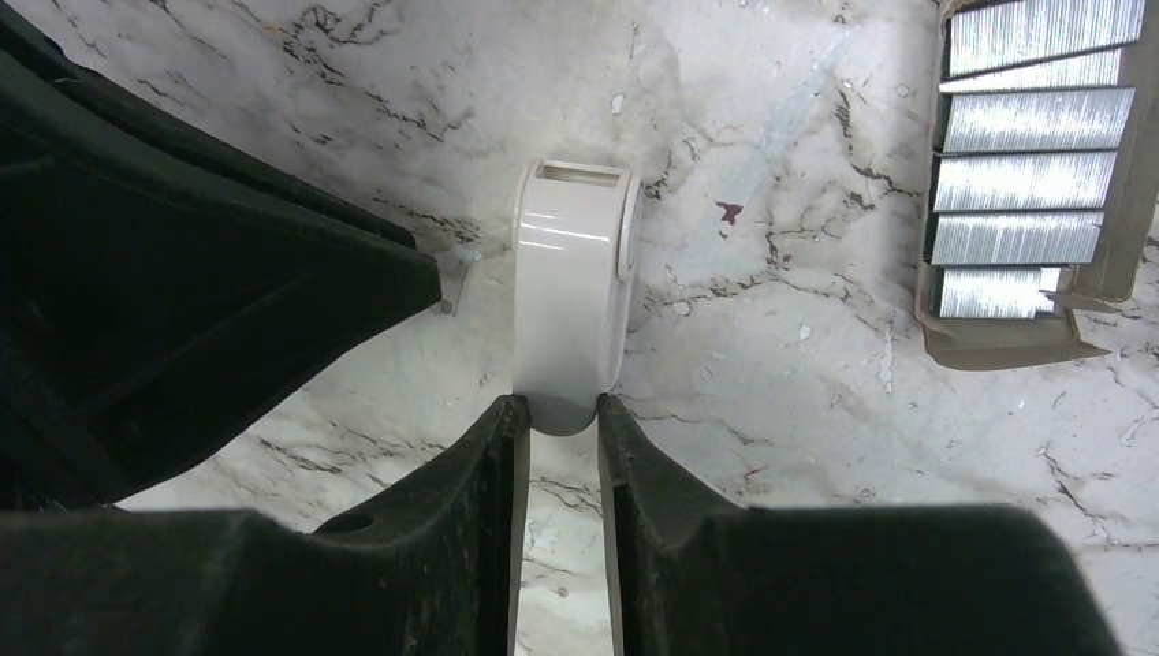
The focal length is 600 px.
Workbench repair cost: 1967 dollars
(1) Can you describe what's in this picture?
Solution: Black gripper fingers are at a small white object on a marble-patterned surface, with an open cardboard box of silver staple strips at the upper right and a large dark shape on the left.
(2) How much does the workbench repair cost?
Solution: 1967 dollars
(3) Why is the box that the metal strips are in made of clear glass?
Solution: It isn't glass; the box looks like brown cardboard.
(4) In the real world, how wide is the staples at column 1028, row 176? No need to be exact. Spell it out.
Solution: twelve millimetres
(5) Give me the depth of the staples at column 1028, row 176. No need to be exact. Spell it out.
Solution: one hundred twenty-nine millimetres
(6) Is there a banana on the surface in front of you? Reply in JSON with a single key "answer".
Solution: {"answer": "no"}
